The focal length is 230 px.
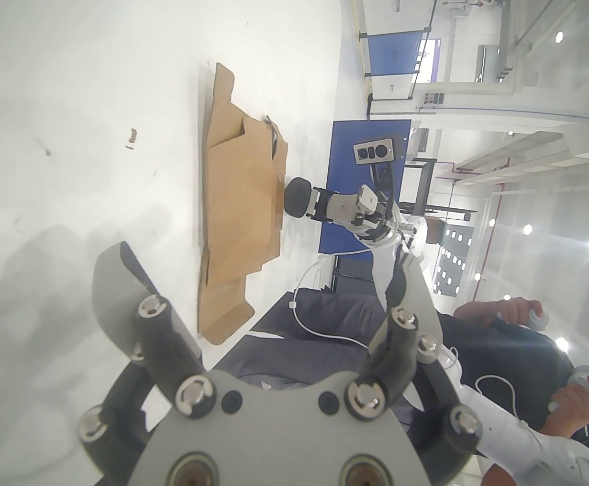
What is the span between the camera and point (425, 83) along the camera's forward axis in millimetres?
4866

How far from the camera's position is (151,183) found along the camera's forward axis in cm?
13.8

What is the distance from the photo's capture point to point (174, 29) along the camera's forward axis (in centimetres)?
13.3

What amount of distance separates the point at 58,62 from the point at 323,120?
479 millimetres

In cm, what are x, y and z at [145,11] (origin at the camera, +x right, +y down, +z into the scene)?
(-8.3, -13.0, 11.3)

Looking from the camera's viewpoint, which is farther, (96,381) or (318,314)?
(318,314)

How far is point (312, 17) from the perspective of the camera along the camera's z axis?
0.347m

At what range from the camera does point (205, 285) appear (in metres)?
0.201

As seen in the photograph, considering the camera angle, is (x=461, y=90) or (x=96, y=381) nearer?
(x=96, y=381)

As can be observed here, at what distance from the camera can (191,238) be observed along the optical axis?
0.178 m

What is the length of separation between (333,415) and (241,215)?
0.193 meters

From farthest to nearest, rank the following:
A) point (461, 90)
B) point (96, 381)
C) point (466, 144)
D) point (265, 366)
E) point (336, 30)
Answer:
point (466, 144), point (461, 90), point (265, 366), point (336, 30), point (96, 381)

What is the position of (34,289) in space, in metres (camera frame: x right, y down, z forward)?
(-0.115, 0.021, 0.088)

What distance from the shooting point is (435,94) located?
4.873 m

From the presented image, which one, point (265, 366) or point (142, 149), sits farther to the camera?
point (265, 366)

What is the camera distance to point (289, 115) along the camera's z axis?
0.323m

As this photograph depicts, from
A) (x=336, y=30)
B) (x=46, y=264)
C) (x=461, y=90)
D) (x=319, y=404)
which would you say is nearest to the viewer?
(x=319, y=404)

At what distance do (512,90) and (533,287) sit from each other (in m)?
3.881

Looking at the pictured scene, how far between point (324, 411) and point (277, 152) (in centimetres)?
27.1

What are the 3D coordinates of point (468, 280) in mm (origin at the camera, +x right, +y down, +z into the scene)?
(4497, 980, 5987)

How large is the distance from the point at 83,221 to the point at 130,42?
0.323 ft

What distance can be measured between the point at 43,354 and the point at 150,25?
18.3 centimetres

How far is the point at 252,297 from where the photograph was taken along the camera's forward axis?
296 millimetres
